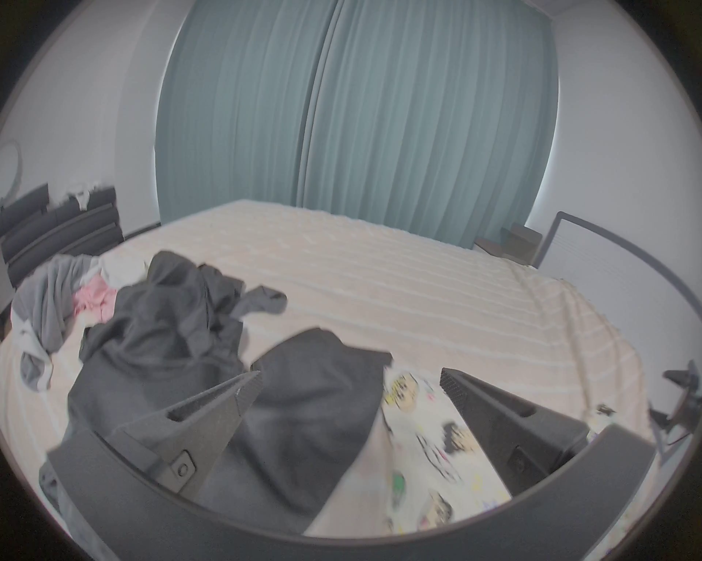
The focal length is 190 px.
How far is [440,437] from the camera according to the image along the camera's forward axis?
6.55 inches

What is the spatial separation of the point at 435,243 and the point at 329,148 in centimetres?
89.1

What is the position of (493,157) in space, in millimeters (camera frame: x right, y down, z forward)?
(992, -852, 965)

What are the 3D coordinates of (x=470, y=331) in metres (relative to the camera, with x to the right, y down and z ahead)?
(0.253, 0.108, 0.351)

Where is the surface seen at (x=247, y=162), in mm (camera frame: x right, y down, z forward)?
(-771, -883, 1167)

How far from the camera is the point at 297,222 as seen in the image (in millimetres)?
751

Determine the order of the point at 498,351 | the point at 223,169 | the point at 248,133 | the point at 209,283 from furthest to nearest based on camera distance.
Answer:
the point at 223,169 > the point at 248,133 > the point at 498,351 > the point at 209,283

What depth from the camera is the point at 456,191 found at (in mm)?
1125

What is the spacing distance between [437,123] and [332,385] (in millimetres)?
1443

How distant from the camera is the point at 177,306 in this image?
0.170 metres

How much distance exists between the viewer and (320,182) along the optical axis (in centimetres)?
119.2

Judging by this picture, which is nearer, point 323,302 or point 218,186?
point 323,302

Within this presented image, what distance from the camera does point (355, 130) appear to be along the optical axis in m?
1.006

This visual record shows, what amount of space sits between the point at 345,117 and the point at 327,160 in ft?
1.001

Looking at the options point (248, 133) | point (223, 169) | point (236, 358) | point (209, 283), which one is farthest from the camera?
point (223, 169)

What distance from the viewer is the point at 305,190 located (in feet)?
3.959

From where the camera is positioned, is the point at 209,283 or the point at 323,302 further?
the point at 323,302

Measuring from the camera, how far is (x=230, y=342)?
0.652 ft

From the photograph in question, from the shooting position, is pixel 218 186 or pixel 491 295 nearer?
pixel 491 295

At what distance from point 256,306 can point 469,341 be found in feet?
1.298

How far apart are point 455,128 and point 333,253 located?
1211 mm

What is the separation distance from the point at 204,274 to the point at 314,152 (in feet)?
3.878

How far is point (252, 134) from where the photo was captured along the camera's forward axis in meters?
1.055
